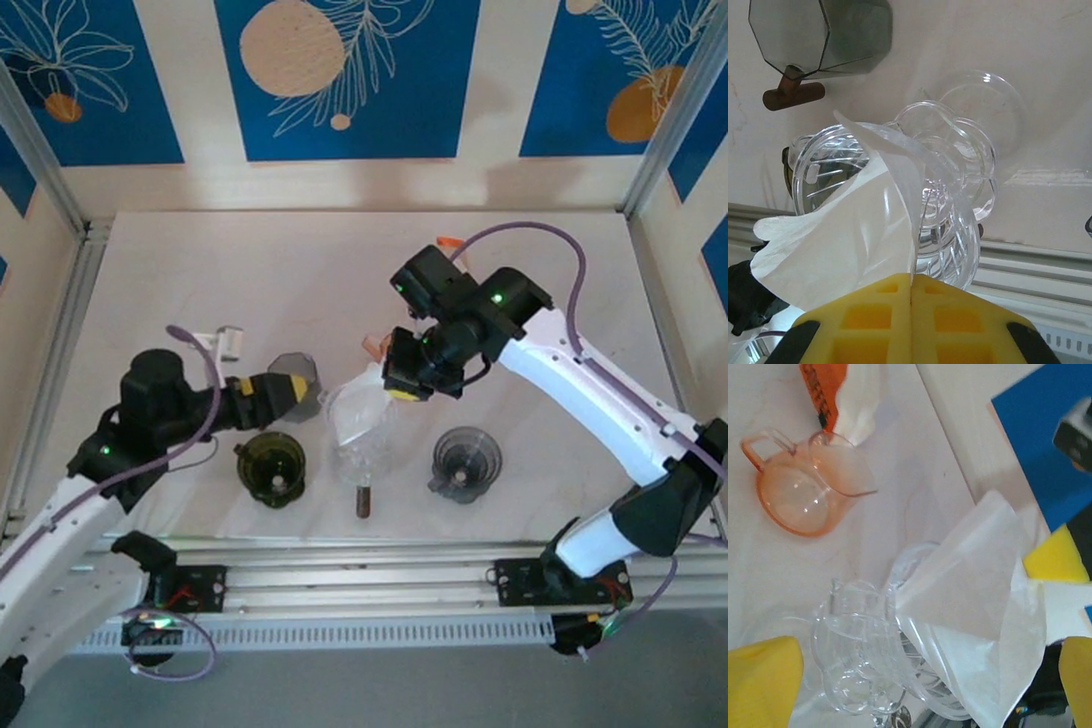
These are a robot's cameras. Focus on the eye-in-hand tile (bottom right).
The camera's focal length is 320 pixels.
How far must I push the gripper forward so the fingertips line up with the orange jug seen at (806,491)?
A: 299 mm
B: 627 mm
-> A
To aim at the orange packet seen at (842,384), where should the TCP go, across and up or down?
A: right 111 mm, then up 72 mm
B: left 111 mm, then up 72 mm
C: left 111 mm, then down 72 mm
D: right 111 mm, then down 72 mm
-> B
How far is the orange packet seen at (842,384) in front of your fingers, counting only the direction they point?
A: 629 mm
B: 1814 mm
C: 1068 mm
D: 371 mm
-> D
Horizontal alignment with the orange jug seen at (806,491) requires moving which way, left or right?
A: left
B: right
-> A
